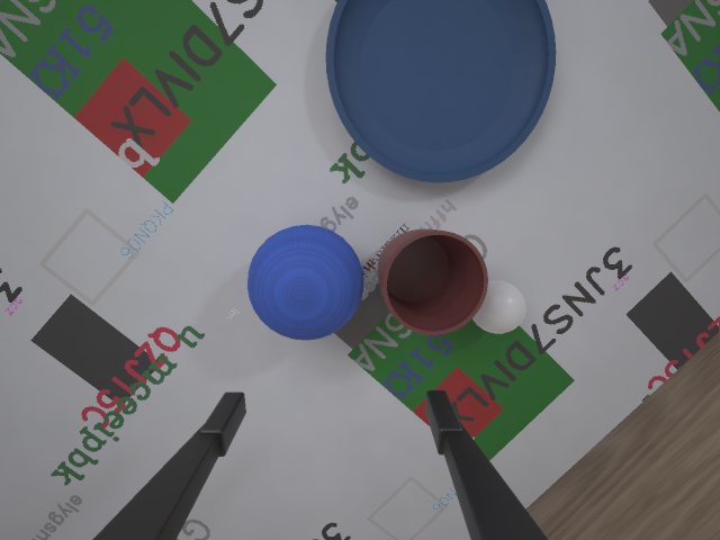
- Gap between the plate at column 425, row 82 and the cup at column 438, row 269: 3.0cm
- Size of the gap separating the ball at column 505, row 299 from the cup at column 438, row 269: 1.5cm
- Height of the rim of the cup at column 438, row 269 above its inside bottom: 5.1cm
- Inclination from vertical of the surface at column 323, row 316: 60 deg
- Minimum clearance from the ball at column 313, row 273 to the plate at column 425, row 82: 5.1cm
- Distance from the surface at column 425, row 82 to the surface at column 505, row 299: 14.4cm
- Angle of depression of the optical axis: 80 deg
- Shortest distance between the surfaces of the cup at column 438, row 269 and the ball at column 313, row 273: 0.9cm
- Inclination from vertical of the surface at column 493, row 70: 90 deg
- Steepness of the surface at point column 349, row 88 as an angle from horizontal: 26 deg
